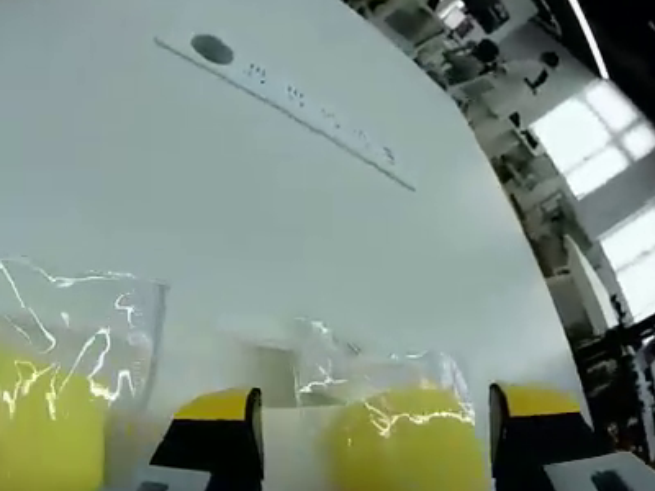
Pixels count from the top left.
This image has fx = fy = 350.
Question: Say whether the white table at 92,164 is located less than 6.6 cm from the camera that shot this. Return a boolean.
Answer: False

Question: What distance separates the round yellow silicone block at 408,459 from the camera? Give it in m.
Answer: 0.125

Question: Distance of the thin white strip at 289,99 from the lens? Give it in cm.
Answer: 29.0

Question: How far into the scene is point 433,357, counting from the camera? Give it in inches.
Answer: 9.5

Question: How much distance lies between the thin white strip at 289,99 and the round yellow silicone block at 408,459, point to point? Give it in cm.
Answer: 28.5

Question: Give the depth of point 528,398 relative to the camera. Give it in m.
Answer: 0.082

